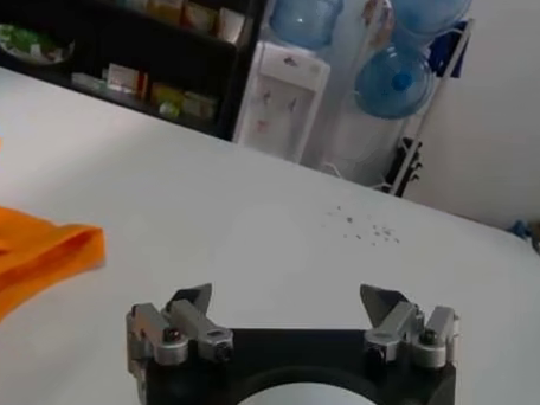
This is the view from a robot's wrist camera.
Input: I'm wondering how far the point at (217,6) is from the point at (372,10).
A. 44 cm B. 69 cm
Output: B.
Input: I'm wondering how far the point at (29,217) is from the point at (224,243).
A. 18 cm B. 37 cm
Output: A.
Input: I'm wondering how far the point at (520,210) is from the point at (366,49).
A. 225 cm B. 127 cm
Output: B.
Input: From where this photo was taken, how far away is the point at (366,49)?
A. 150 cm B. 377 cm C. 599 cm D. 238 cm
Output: A.
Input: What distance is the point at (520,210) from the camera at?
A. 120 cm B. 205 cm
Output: B.
